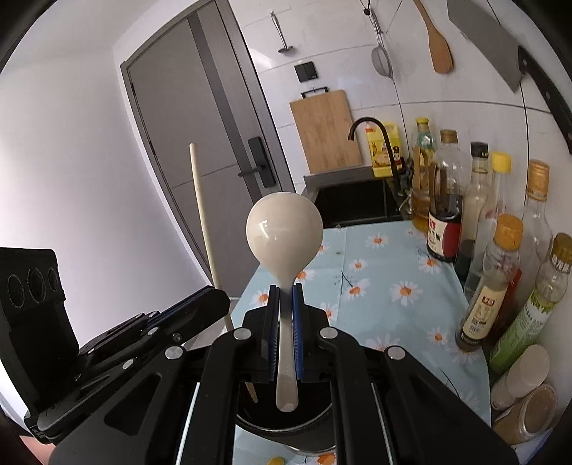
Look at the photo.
Point (345, 317) further away than the grey door @ (200, 107)?
a: Yes
b: No
b

How long would a straight line from point (163, 117) to the grey door @ (200, 107) be?
a: 19 centimeters
b: 51 centimeters
c: 31 centimeters
c

Does the gap between the lens and the daisy-print cloth @ (390, 272) exceed 60 centimeters?
a: No
b: Yes
a

Give me the range from the camera to point (163, 117).
a: 108 centimeters
b: 208 centimeters
a

Distance from camera to the white ceramic spoon @ (284, 229): does it exceed 20 centimeters?
a: Yes
b: No
b

Who is nearer to the camera, point (244, 94) or point (294, 65)?
a: point (244, 94)
b: point (294, 65)
b

